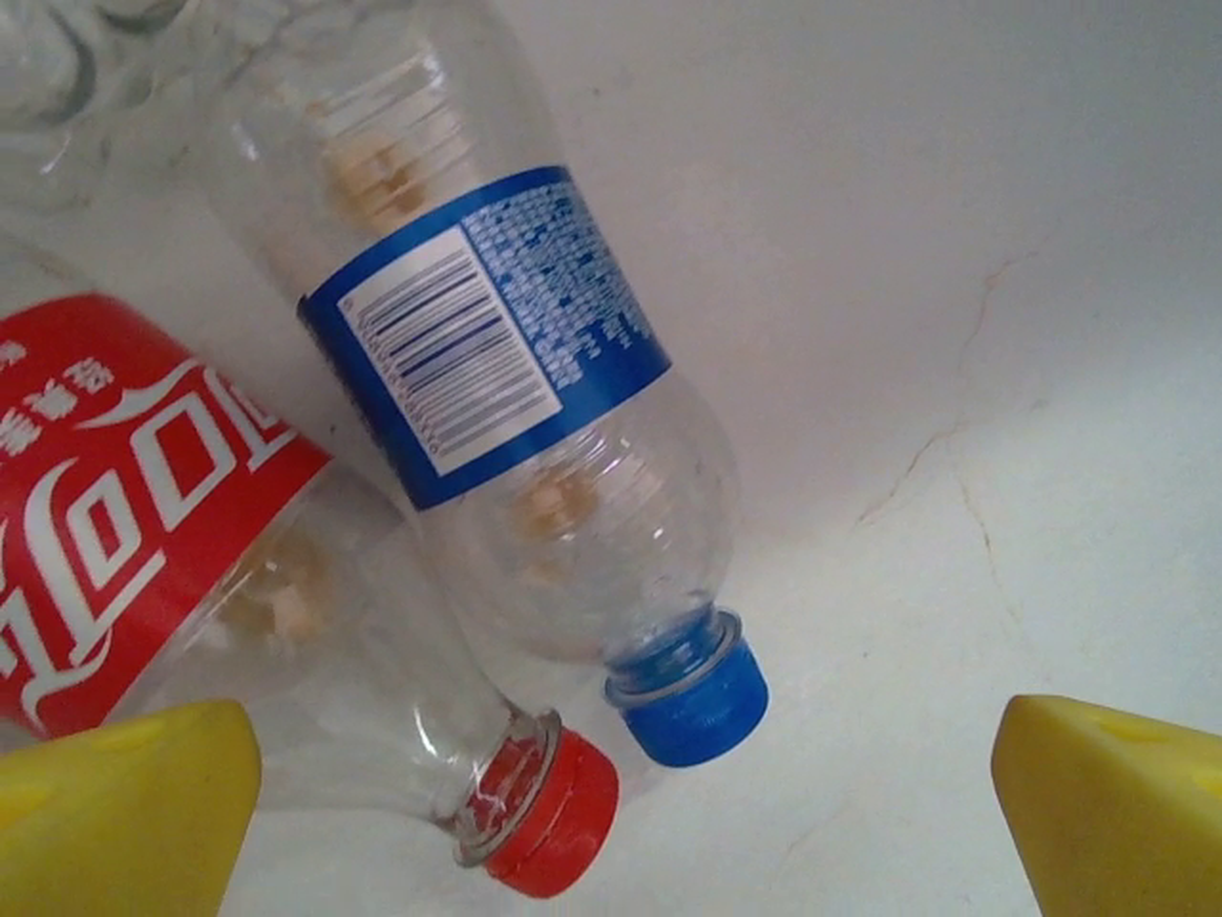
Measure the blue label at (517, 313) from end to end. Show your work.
Physical span: about 5.1 cm
Edges: (358, 402), (613, 260)
Span in the image = sqrt((613 - 358)^2 + (402 - 260)^2) = 292 px
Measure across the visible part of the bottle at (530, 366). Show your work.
Physical span: about 5.0 cm
Edges: (383, 444), (638, 309)
Span in the image = sqrt((638 - 383)^2 + (444 - 309)^2) = 289 px
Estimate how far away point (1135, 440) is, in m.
0.23
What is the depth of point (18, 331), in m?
0.11
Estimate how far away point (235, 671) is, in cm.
11.3
